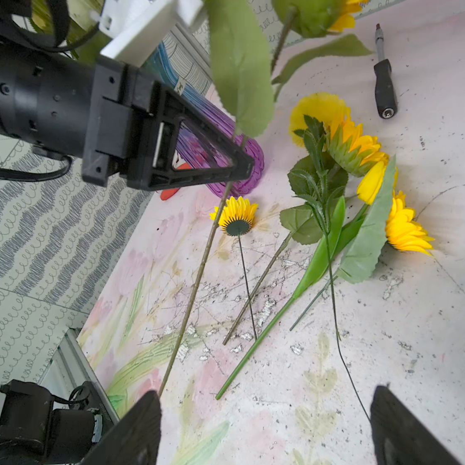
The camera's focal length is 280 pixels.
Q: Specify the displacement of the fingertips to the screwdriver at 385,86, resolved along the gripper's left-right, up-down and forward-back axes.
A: 148 mm right, 96 mm up and 327 mm forward in the gripper frame.
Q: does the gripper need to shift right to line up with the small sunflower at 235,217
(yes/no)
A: No.
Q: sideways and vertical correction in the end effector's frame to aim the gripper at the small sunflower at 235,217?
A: To center the small sunflower at 235,217 on the tool axis, the gripper moves 40 mm left and 56 mm down.
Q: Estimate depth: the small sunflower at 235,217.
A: The camera is 393 mm from the small sunflower at 235,217.
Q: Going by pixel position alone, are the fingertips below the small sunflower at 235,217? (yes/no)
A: Yes.
